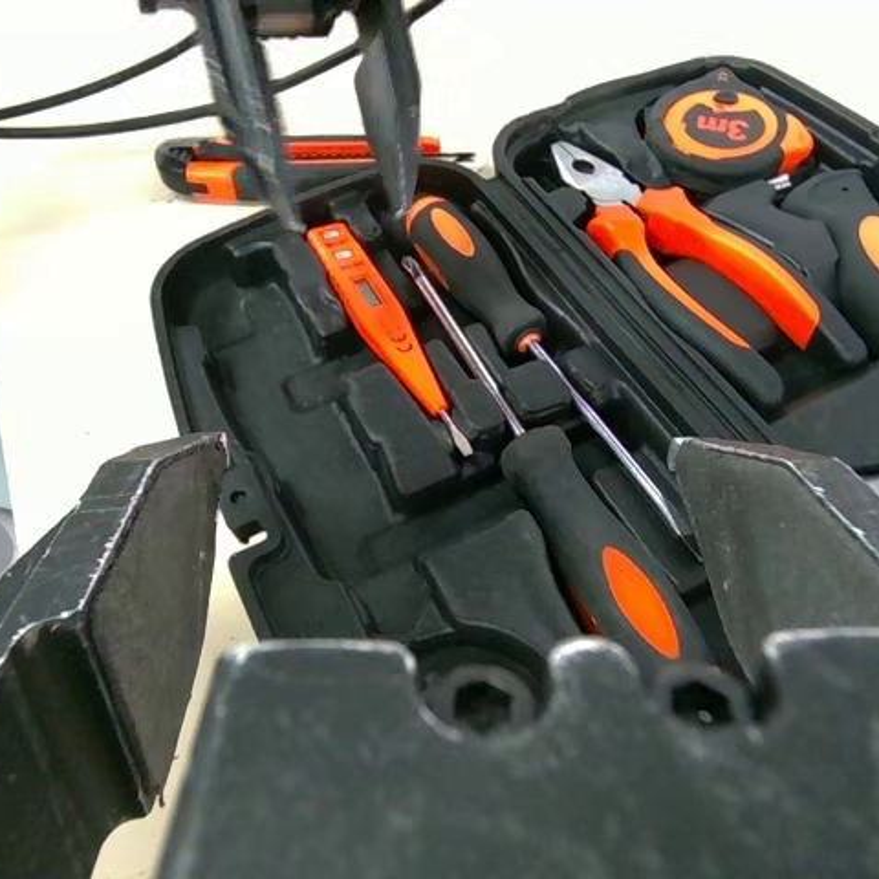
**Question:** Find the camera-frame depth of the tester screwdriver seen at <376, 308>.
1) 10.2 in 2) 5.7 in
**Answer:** 1

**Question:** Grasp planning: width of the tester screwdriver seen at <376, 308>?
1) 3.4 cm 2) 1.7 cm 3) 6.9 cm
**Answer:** 2

